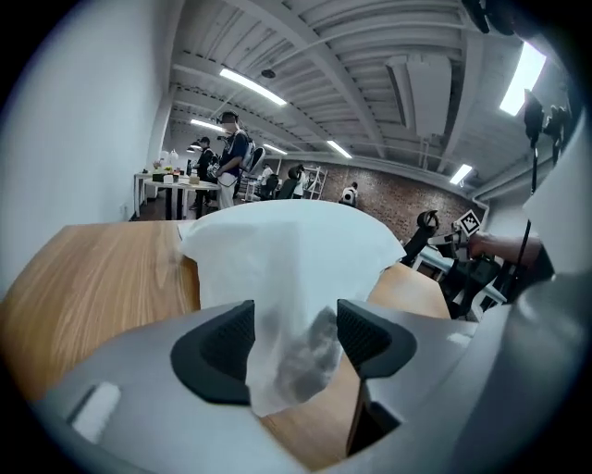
1. What's the z-distance of pixel (409, 230) from the camera?
About 3.63 metres.
2. Camera distance of pixel (329, 129)?
About 3.56 metres.
3. Relative to the camera, is pixel (321, 197) farther off than pixel (407, 134)?
Yes.
4. How far are pixel (321, 197) and pixel (329, 129) from each other?
About 2.71 metres.
5. What depth would a depth sensor at the camera report for pixel (361, 134)?
About 3.24 metres.
